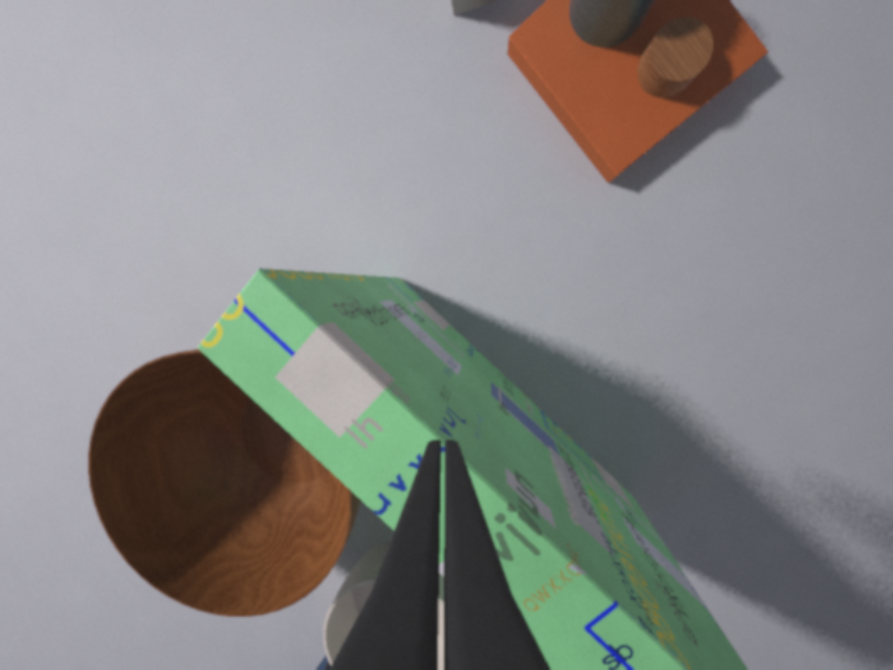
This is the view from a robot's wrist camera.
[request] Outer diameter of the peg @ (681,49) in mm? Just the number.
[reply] 35
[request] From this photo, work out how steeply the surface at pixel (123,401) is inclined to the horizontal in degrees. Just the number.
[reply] 86
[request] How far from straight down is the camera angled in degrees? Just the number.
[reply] 10
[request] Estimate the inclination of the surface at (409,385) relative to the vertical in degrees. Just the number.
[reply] 0
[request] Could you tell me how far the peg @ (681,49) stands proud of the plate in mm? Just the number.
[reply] 21
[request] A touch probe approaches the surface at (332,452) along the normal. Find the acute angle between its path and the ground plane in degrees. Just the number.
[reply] 90
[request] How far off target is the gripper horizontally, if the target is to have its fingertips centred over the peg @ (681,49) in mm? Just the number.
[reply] 216
